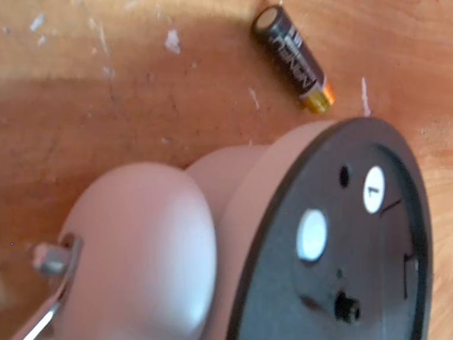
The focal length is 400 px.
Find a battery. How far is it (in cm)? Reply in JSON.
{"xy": [275, 29], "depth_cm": 14.8}
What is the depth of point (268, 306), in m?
0.088
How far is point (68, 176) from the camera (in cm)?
10.8
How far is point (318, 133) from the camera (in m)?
0.101
